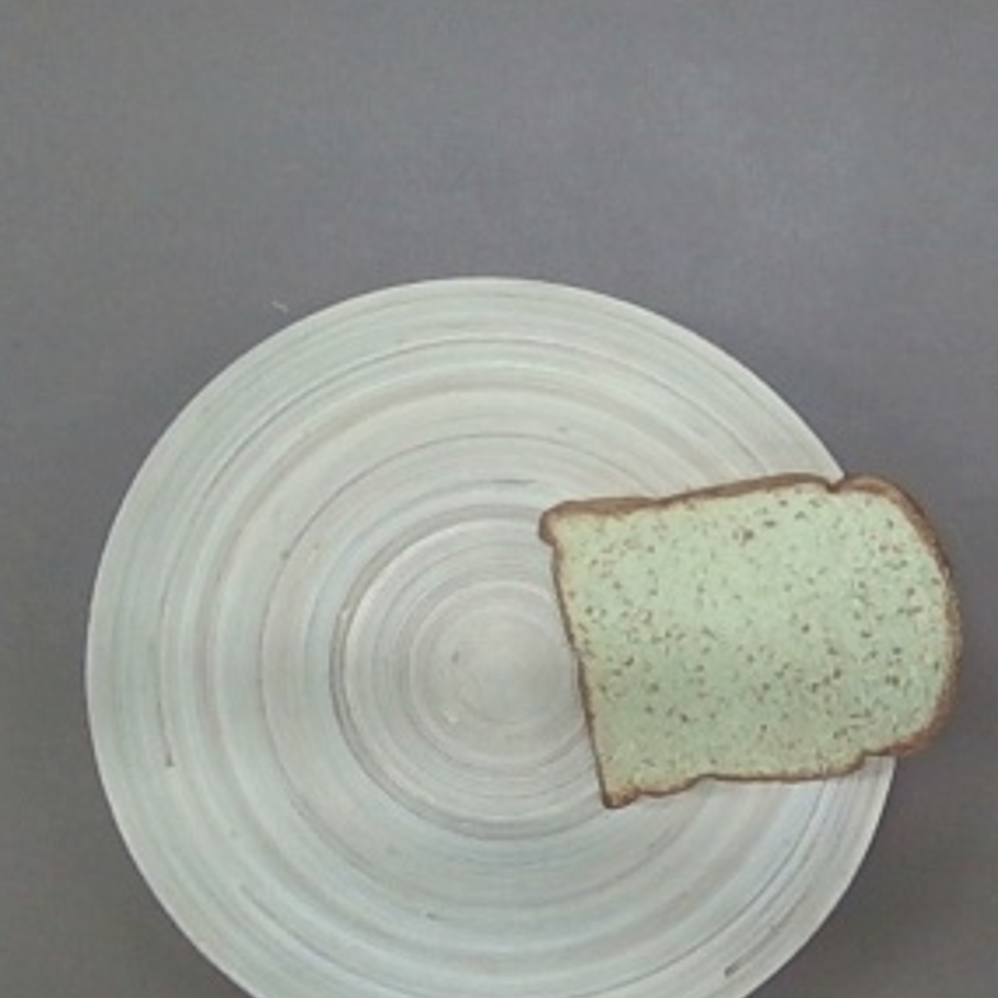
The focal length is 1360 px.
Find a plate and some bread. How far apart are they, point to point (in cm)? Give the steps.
Plate: at (327, 663), depth ≈ 52.1 cm
Bread: at (765, 628), depth ≈ 48.3 cm
Difference in the image plane ≈ 16.7 cm
Depth difference = 52.1 − 48.3 = 3.8 cm
Distance = √(difference in the image plane² + depth difference²) = √(16.7² + 3.8²) = 17.1 cm
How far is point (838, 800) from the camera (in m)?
0.500
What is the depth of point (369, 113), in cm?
50.5
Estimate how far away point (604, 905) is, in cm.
52.5
